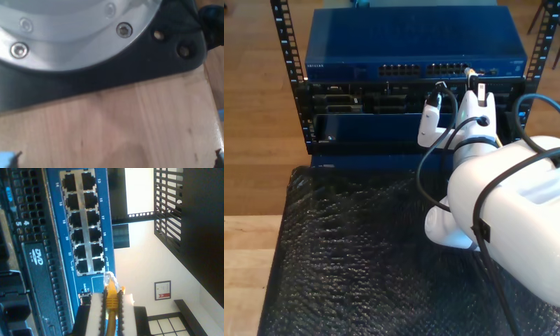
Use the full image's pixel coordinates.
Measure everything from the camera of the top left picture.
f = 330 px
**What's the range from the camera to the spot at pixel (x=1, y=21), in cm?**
12.2 centimetres

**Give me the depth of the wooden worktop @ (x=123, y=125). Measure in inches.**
7.3 inches

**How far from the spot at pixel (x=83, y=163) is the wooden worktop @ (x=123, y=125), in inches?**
1.2 inches

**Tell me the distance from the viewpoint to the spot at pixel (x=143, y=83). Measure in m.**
0.189 metres

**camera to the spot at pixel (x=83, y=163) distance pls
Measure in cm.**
18.1 centimetres

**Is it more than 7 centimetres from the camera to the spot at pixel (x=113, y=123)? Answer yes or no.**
yes

